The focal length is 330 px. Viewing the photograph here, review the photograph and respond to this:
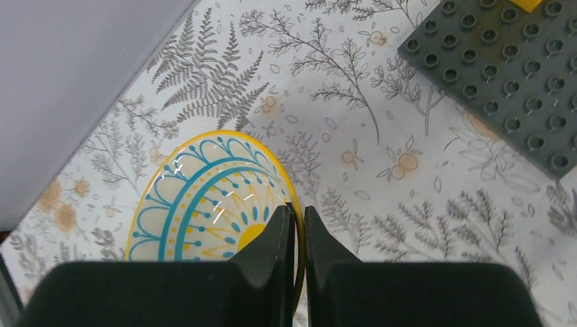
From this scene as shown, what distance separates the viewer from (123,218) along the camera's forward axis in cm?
32.2

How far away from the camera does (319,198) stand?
0.813ft

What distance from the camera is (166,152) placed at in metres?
0.31

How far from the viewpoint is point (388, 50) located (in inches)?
9.29

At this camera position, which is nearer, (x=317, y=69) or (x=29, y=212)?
(x=317, y=69)

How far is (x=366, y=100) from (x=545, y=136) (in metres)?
0.11

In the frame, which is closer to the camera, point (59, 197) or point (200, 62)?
point (200, 62)

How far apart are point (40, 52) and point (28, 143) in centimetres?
11.6

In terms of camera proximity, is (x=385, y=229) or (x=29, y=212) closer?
(x=385, y=229)

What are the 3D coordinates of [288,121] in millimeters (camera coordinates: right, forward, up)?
(1, 263, 33)

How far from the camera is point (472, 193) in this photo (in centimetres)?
20.8

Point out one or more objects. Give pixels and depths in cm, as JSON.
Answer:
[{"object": "dark grey studded baseplate", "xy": [531, 79], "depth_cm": 19.2}, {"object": "grey side wall", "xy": [52, 71], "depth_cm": 32.3}]

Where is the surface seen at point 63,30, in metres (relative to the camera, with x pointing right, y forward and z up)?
(-0.198, 0.302, 0.117)

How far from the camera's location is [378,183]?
232 millimetres

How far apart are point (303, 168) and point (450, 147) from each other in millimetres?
104

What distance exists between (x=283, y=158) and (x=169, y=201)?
9.6 centimetres

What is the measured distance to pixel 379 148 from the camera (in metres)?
0.23

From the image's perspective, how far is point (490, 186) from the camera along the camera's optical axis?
204mm
